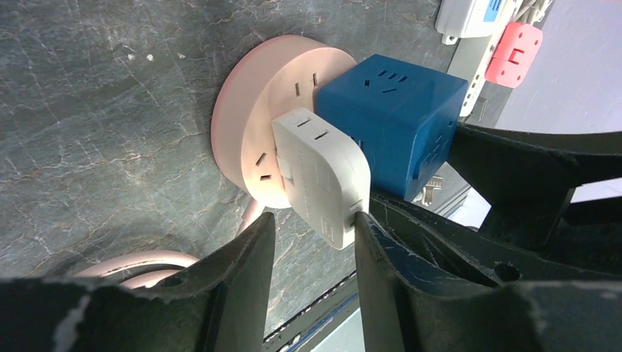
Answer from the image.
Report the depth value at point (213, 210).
About 19.9 cm.
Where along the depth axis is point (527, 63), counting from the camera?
About 36.3 cm.
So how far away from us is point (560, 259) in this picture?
About 15.0 cm.
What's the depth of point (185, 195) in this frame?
About 17.9 cm.
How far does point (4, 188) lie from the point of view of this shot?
About 11.7 cm.
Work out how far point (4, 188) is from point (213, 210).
About 9.8 cm.
